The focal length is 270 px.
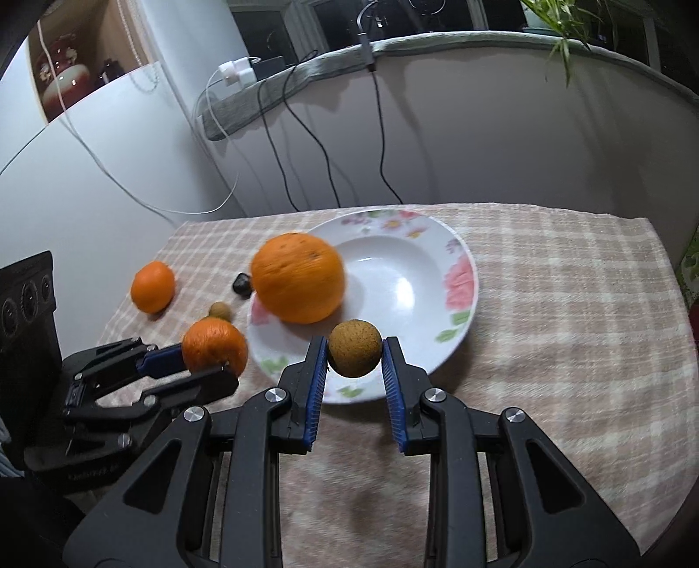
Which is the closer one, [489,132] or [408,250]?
[408,250]

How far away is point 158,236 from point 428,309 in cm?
56.4

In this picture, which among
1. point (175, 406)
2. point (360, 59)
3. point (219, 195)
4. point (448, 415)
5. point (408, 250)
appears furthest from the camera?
point (219, 195)

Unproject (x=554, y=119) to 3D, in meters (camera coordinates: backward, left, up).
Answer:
(-0.272, -0.312, 0.240)

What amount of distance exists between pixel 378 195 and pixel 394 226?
11.88 inches

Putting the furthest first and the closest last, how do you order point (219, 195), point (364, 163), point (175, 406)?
point (219, 195)
point (364, 163)
point (175, 406)

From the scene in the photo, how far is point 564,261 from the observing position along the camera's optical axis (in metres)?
0.184

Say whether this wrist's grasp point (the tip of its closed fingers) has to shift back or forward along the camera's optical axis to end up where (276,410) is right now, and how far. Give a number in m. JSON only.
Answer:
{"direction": "back", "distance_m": 0.056}

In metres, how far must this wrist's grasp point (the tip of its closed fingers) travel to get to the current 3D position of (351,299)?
0.098

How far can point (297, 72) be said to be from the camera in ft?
1.155

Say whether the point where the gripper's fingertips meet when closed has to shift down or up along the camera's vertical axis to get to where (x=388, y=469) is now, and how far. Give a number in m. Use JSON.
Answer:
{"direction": "down", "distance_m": 0.078}

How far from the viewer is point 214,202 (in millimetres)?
605

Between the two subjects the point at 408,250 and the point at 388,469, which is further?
the point at 408,250

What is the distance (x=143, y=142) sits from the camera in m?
0.391

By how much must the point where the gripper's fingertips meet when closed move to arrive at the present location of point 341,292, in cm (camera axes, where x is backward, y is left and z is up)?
(-7.3, 0.8, 2.4)

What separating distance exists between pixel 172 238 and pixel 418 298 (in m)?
0.515

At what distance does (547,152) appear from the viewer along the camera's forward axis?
1.040 feet

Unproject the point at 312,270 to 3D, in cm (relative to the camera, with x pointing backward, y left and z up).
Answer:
(-18.3, 2.7, 0.4)

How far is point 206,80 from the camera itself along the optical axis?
0.480m

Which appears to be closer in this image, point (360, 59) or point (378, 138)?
point (360, 59)

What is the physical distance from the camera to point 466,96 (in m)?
0.312

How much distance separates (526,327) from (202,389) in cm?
21.0

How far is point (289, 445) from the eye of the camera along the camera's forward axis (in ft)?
0.215

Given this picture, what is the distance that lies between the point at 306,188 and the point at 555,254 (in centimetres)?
50.0

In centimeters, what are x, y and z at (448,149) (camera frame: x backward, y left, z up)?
(-39.5, -16.3, 21.1)

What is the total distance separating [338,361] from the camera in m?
0.113

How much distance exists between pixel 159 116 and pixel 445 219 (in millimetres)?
624
